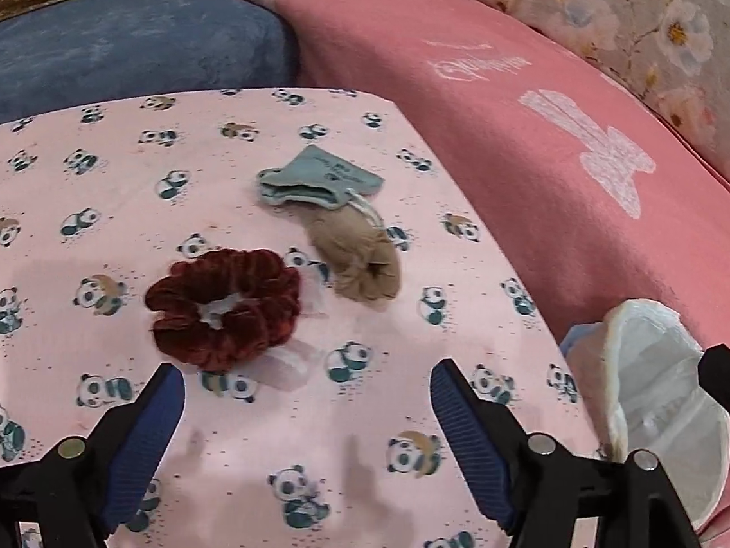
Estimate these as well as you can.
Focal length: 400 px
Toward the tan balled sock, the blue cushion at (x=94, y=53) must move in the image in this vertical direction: down.
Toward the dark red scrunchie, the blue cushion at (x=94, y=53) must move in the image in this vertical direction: down.
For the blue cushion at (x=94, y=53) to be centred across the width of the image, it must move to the right.
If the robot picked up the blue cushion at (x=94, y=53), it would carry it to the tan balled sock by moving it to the right in the frame.
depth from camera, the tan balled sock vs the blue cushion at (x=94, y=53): closer
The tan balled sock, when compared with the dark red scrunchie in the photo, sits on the right.
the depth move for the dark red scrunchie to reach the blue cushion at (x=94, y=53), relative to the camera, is farther
